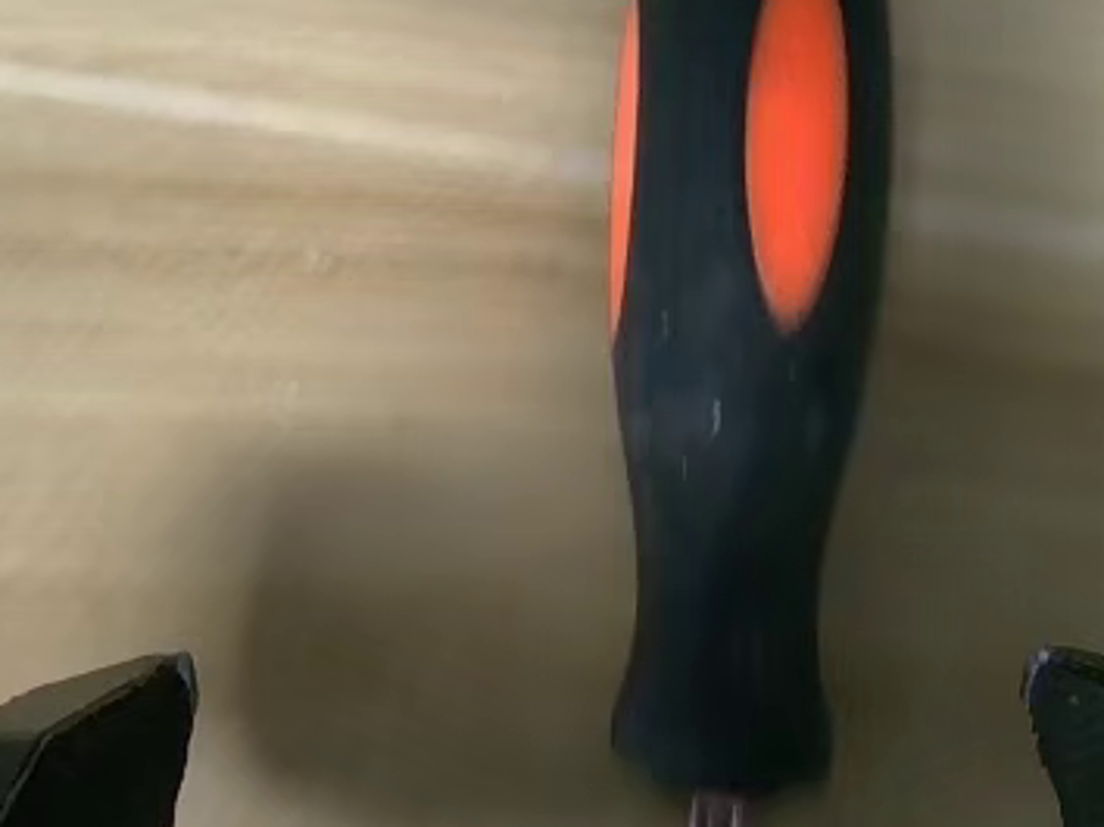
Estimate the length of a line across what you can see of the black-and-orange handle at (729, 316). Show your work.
Real size: about 2.3 cm
Edge pixels: (612, 316), (874, 316)
Size in pixels = 874 - 612 = 262 px
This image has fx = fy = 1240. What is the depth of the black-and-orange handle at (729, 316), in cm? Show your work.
Depth = focal length * real size / size in pixels = 1240 * 2.3 / 262 = 10.9 cm
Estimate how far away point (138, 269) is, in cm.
12.1
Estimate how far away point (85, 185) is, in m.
0.122
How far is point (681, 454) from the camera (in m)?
0.108
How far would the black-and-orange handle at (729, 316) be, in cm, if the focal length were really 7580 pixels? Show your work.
Depth = focal length * real size / size in pixels = 7580 * 2.3 / 262 = 66.5 cm
